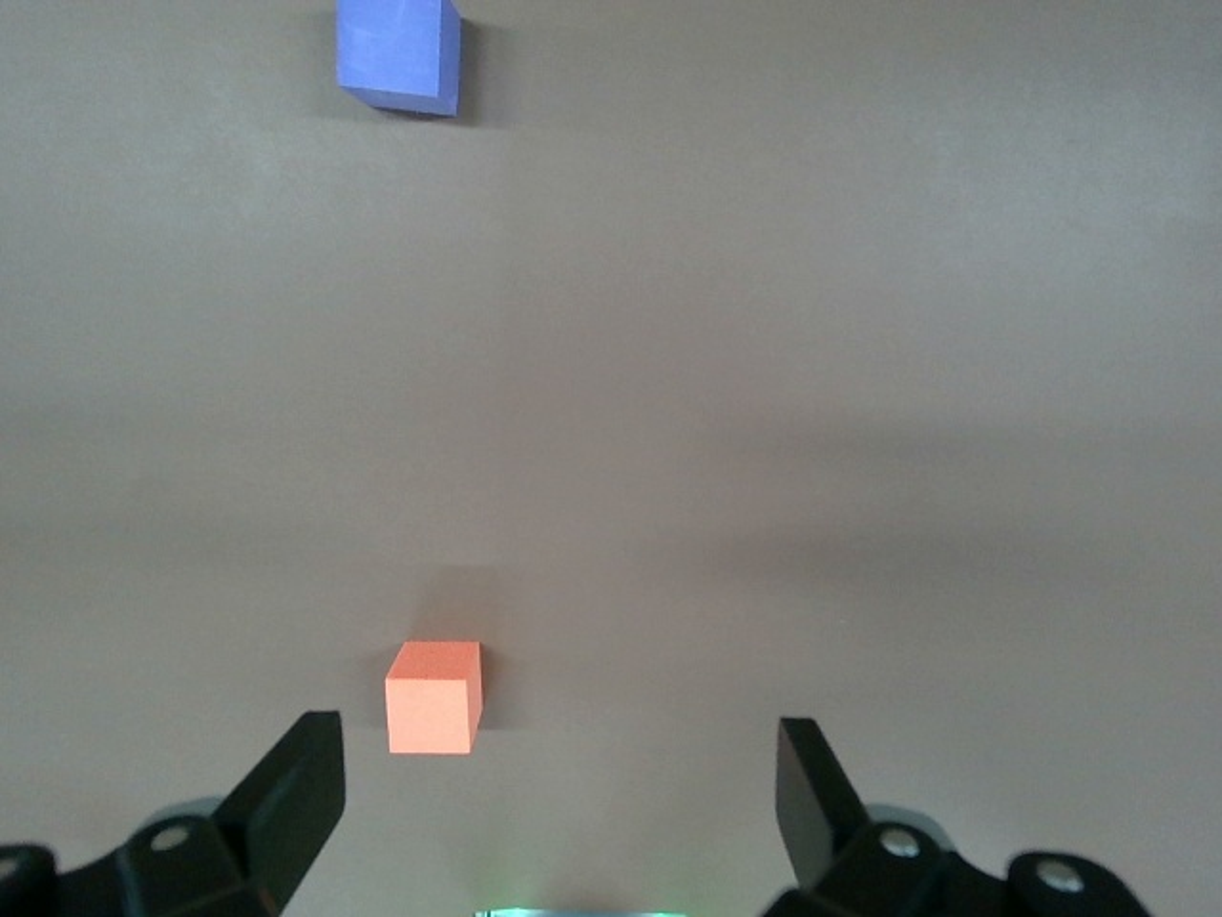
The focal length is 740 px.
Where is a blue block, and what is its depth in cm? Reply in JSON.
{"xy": [396, 46], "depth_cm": 42.7}
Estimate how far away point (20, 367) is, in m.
0.526
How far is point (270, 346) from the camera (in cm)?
52.7
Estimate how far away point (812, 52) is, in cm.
48.7
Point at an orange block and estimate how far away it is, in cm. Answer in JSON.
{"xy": [434, 688], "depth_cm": 54.0}
